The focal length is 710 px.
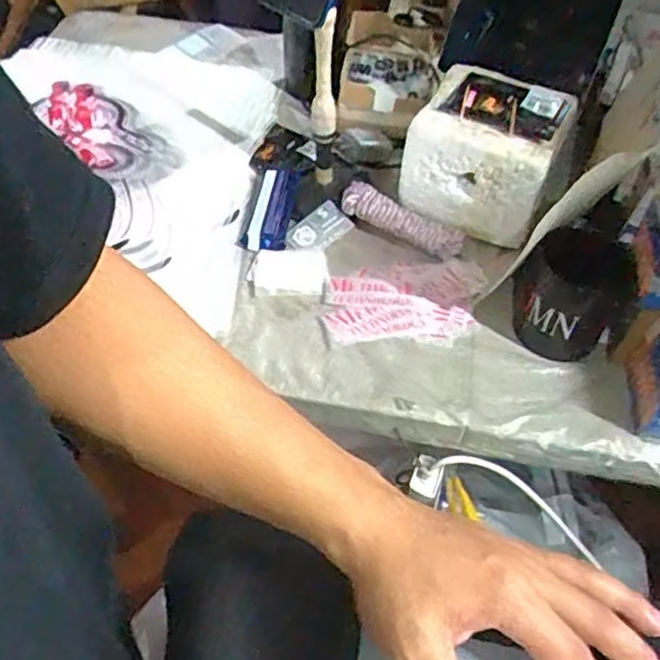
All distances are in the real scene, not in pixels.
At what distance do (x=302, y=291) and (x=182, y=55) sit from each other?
1.532 ft

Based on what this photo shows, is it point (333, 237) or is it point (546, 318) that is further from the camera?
point (333, 237)

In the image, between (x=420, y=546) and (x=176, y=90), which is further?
(x=176, y=90)

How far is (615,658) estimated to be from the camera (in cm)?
34.6

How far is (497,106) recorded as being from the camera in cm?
69.9

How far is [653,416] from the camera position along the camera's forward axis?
58.6 cm

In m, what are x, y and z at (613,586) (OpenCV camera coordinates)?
(0.149, 0.135, 0.371)

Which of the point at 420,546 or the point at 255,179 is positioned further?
the point at 255,179

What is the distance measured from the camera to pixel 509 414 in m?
0.618

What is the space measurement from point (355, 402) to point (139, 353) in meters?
0.316

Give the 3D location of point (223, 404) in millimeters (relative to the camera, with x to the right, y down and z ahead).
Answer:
(-53, 37, 350)

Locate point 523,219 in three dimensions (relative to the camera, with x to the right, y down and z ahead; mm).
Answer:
(198, -113, 720)

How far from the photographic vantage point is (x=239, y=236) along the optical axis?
75.1 cm

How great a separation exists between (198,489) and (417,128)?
1.559 ft

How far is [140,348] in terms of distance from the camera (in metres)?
0.337

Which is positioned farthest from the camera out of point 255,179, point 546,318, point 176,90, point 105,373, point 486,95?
point 176,90

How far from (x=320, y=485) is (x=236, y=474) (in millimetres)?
43

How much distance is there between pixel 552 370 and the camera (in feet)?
2.145

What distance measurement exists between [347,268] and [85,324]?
44.2 centimetres

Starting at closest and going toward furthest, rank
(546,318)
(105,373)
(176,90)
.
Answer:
1. (105,373)
2. (546,318)
3. (176,90)

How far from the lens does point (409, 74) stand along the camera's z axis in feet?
2.853

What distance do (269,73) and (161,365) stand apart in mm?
721

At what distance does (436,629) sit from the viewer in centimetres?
32.8
